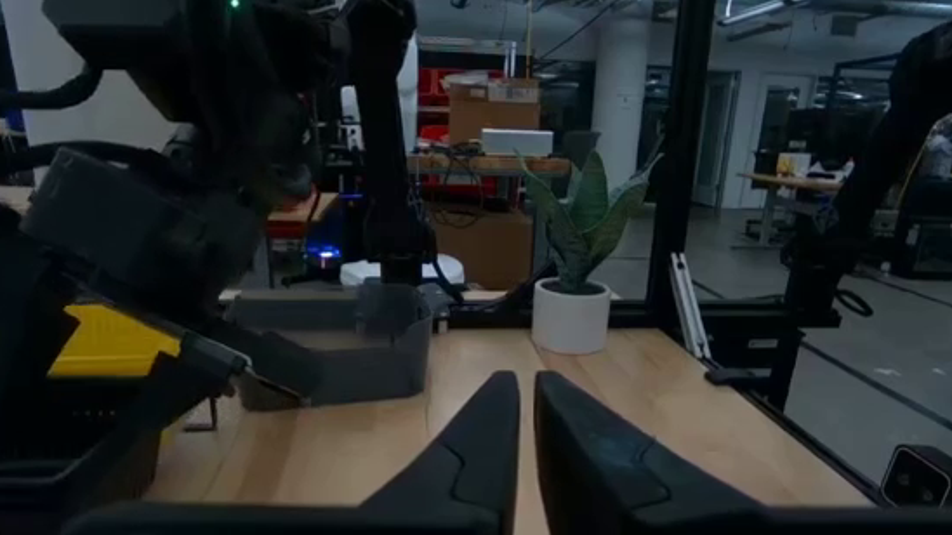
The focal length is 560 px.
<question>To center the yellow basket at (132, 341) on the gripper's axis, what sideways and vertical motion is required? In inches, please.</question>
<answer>left by 11.4, down by 4.9</answer>
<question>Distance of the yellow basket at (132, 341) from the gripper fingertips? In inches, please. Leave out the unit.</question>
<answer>17.4</answer>
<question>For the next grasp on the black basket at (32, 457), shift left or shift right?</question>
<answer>left</answer>
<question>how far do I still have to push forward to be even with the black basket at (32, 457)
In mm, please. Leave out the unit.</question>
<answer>204</answer>
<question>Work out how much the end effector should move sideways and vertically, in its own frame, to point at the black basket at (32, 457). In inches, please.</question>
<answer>left by 11.8, down by 6.2</answer>
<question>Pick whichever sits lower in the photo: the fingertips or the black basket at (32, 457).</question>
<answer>the black basket at (32, 457)</answer>
